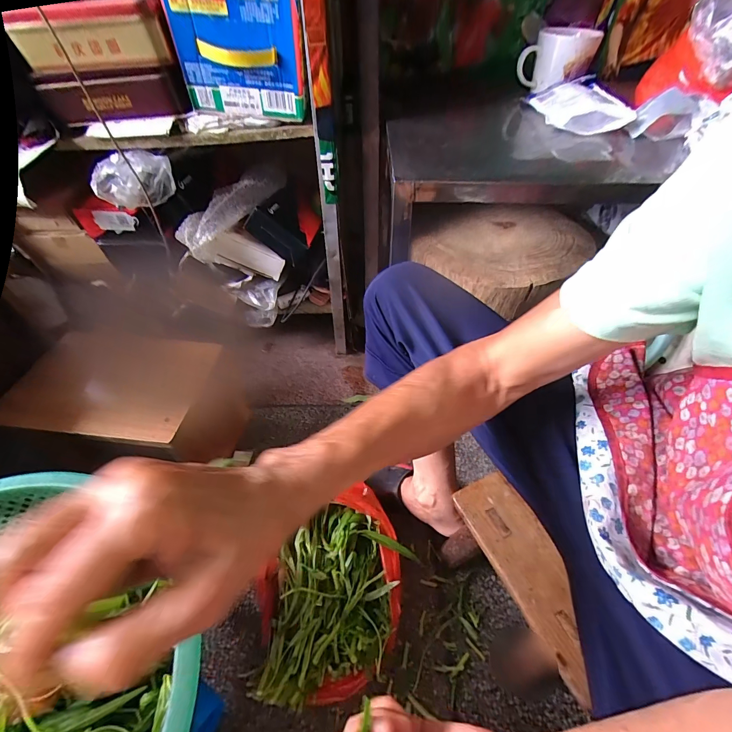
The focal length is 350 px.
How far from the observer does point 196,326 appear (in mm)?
922

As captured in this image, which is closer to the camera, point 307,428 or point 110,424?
point 110,424

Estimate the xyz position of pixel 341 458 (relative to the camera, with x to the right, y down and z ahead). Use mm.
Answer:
(-15, 57, 216)

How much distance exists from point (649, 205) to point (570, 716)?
633 mm

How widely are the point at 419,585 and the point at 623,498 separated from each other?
0.387 meters

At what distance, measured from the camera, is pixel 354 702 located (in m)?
0.479

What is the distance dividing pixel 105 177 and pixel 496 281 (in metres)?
0.680

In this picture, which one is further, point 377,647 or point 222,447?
point 222,447

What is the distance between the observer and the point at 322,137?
546 millimetres

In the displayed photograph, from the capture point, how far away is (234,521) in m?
0.158

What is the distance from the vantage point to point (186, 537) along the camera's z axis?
145 mm

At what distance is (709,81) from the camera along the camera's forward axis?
20.25 inches

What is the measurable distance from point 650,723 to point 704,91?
0.764m

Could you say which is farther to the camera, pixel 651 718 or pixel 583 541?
pixel 583 541

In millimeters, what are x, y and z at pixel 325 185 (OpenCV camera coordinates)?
(-69, -309, 601)

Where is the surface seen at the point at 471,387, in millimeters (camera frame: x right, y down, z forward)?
(85, 18, 285)

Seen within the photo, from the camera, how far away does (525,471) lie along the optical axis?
1.134 feet

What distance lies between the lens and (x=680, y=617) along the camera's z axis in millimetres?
250

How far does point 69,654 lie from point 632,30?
1232 millimetres

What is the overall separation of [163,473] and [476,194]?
0.417m

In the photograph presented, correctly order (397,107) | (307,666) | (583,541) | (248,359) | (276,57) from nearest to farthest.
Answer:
(583,541) → (307,666) → (276,57) → (397,107) → (248,359)

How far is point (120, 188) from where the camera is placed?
0.597 metres

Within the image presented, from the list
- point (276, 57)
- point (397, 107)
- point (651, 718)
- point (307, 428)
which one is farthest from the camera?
point (307, 428)
